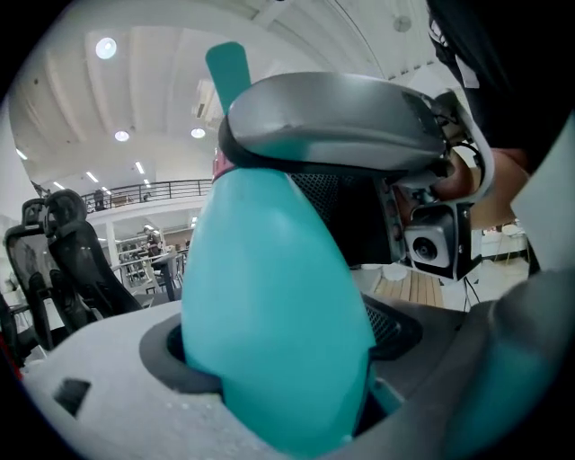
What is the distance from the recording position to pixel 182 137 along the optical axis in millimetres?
4104

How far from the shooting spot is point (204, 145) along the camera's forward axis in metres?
4.871

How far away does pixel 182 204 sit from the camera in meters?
4.551

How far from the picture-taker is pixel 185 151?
4374 mm

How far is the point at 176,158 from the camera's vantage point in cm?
418.9

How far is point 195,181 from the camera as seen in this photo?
486.3cm

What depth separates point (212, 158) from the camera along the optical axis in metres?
5.261

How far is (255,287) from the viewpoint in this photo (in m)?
0.046

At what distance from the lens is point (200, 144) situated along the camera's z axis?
473.9cm
